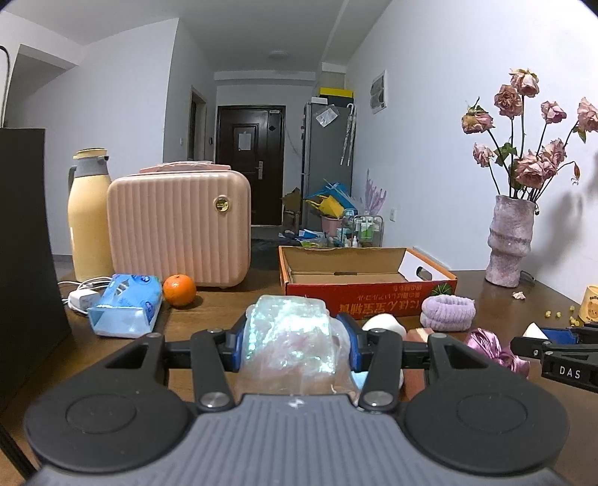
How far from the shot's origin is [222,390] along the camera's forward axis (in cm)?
6.4

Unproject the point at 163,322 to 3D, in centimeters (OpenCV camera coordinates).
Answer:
(-22.4, 12.2, 41.9)

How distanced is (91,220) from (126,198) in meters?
0.122

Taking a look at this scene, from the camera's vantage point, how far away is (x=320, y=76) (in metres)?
3.542

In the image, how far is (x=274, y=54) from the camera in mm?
3272

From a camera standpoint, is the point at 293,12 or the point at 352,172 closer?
the point at 293,12

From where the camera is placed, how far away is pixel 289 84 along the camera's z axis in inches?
165.37

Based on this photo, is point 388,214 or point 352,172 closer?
point 388,214

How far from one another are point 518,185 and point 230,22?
10.534ft

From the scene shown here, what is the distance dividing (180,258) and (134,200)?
0.497 ft

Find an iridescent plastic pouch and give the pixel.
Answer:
(290, 337)

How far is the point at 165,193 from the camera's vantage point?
0.483 m

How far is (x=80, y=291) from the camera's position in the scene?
0.411 meters

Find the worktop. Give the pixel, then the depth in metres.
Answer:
(224, 310), 0.480 metres

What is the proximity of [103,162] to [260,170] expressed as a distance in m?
4.361

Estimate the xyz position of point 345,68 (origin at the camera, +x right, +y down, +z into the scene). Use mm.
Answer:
(653, -2448, 3185)

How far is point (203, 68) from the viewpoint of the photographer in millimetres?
3269

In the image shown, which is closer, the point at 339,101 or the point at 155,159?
the point at 155,159

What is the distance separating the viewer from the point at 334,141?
9.739ft
